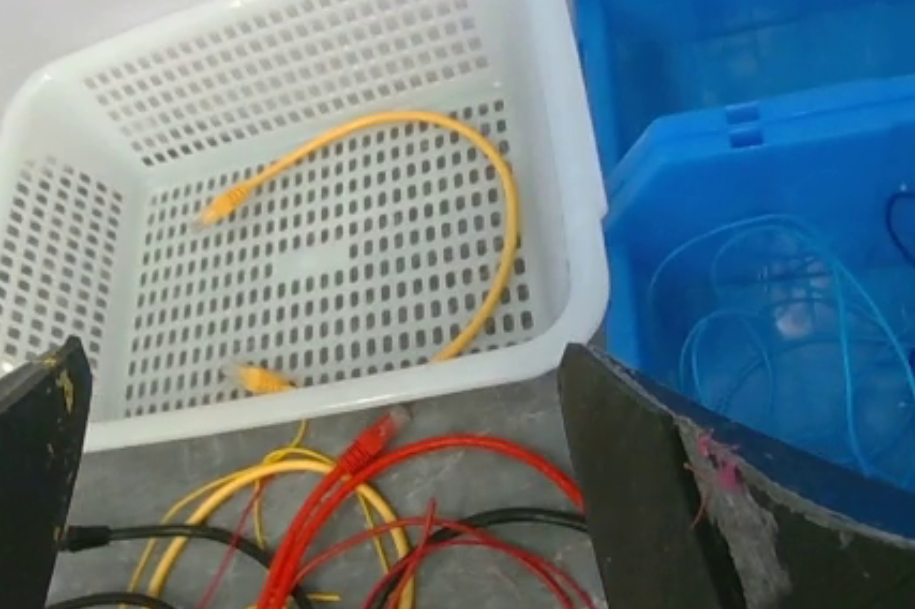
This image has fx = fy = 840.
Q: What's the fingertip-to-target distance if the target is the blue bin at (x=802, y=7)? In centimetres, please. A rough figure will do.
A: Something like 41 cm.
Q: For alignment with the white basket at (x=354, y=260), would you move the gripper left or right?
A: Going by the photo, right.
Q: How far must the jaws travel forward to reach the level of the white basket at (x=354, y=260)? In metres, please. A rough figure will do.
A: 0.23 m from the fingertips.
